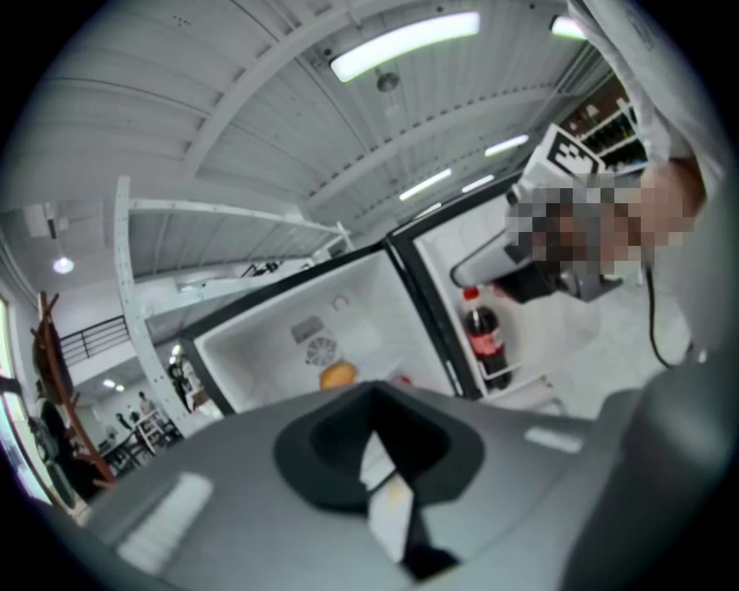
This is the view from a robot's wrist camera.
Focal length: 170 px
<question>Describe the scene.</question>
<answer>A fisheye view shows an open fridge or cooler with a white interior and dark edges, in a large room with a ribbed ceiling and long lights. An orange-yellow item sits inside the main compartment, and a bottle of dark drink stands in the door. A person's arm reaches in from the right, and white metal shelving and a wooden coat stand are on the left.</answer>
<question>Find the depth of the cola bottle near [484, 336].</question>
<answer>It's about 27.6 cm away.</answer>
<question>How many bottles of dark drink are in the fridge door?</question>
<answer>One</answer>
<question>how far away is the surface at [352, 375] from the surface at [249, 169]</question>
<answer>Approximately 220.7 cm.</answer>
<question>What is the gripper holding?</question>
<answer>Nothing that can be clearly seen</answer>
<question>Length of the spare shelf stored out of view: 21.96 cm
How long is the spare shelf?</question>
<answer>The spare shelf is 21.96 cm long.</answer>
